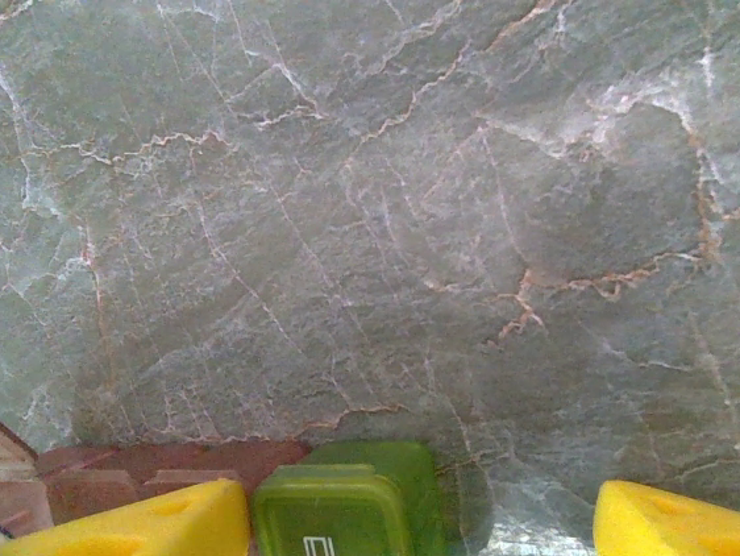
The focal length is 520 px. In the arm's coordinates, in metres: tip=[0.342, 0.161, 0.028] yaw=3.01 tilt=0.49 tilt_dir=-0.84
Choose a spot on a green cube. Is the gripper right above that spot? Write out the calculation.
Green cube: pixel (348, 521)
Spot straight below the gripper: (420, 505)
Error right in the image ~ -0.009 m
Error up in the image ~ 0.001 m
Image right, in the arm's axes = (cos(yaw), sin(yaw)) = (cos(3.01), sin(3.01)) = (-0.991, 0.131)
Image up, in the arm's axes = (-sin(yaw), cos(yaw)) = (-0.131, -0.991)
Move = error right * image right + error up * image up = -0.009 * (-0.991, 0.131) + 0.001 * (-0.131, -0.991) = (0.009, -0.002) m
New position = tip + move = (0.342, 0.161) + (0.009, -0.002) = (0.351, 0.159) m
Length of the move = sqrt(0.009**2 + (-0.002)**2) = 0.009 m
Lined up (within 0.02 m)? 0.009 < 0.02, so yes
